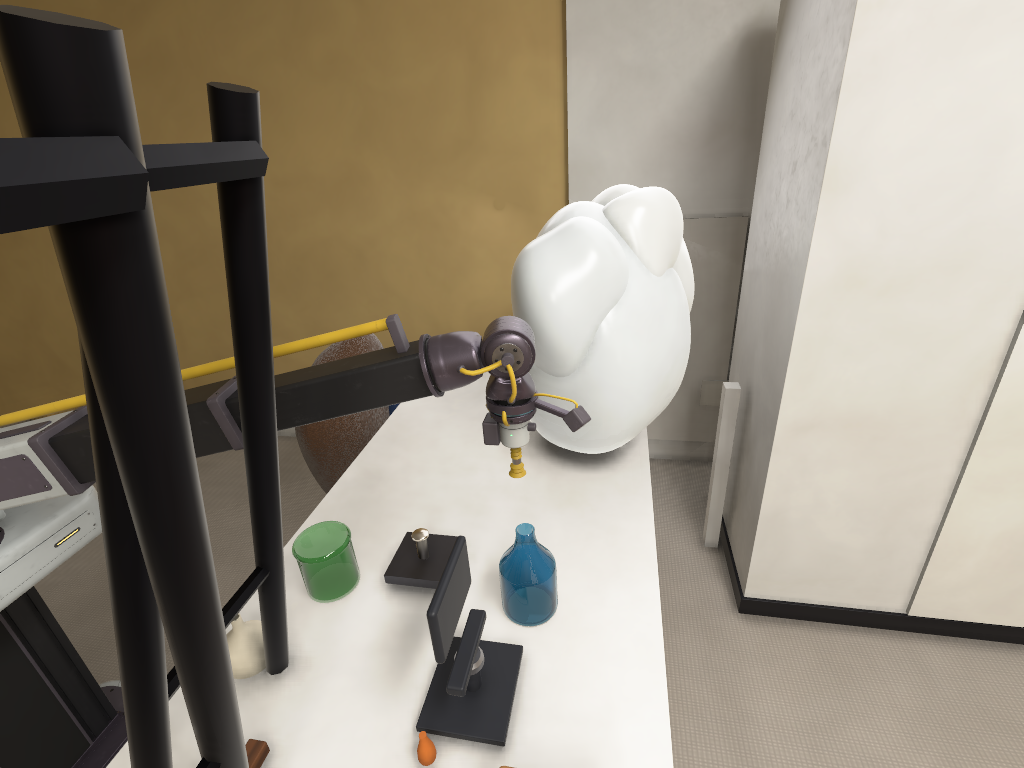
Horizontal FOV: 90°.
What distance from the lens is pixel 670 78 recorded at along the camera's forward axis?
1.85m

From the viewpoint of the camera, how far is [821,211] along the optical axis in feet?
3.82

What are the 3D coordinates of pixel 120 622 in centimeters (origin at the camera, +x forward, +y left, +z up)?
(43.9, 33.7, -20.6)

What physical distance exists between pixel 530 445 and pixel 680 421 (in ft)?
4.22

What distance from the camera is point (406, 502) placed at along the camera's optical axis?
120.7cm

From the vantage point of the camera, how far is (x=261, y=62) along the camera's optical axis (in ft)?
7.01

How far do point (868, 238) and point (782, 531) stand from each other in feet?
2.88

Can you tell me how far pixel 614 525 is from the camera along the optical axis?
109.2 cm

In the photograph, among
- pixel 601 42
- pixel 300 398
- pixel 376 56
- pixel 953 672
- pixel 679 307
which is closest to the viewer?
pixel 300 398

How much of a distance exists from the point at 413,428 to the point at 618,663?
900 millimetres

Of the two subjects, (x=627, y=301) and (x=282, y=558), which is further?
(x=627, y=301)

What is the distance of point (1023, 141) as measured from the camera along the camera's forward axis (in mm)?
1039

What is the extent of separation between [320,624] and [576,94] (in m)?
1.92

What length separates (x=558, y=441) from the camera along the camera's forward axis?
1254 mm

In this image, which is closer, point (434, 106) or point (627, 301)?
point (627, 301)

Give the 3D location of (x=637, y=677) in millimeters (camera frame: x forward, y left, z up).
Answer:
(788, -194, -454)

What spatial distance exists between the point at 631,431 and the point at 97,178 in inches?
42.61

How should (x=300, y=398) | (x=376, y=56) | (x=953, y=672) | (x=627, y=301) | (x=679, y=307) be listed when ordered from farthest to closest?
(x=376, y=56) → (x=953, y=672) → (x=679, y=307) → (x=627, y=301) → (x=300, y=398)

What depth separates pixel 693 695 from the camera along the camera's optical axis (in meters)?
1.49

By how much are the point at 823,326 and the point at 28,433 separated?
61.57 inches

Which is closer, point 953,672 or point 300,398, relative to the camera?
point 300,398

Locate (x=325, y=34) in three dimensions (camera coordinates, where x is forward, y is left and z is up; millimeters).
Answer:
(2045, 748, 1402)

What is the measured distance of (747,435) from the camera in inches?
67.59
